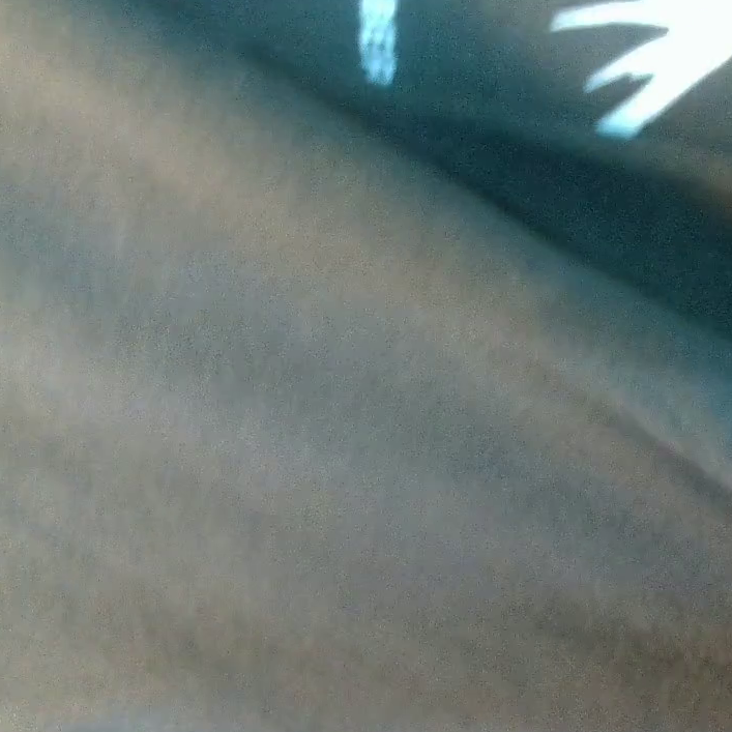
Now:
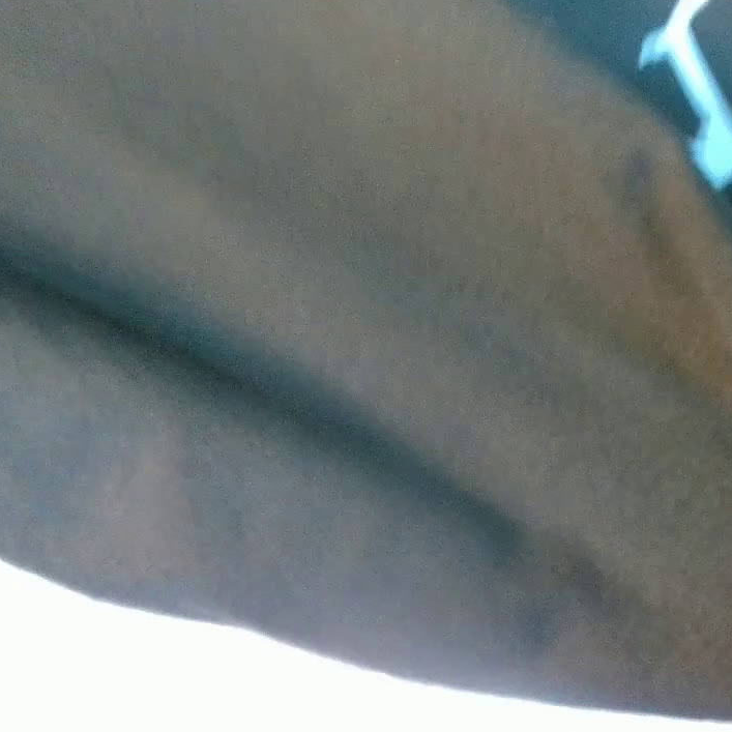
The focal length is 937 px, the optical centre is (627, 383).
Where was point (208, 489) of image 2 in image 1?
out of view
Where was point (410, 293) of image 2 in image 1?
out of view
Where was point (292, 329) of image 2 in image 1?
out of view
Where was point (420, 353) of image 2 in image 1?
out of view
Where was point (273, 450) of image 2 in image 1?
out of view
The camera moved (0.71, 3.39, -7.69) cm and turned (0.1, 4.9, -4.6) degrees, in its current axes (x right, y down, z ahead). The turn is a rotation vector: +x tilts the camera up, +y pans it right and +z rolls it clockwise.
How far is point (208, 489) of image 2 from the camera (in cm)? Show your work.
Match in image 1: out of view, so can't triangulate
Estimated depth ≈ 13.1 cm
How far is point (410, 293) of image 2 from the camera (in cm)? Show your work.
Match in image 1: out of view, so can't triangulate
Estimated depth ≈ 12.4 cm
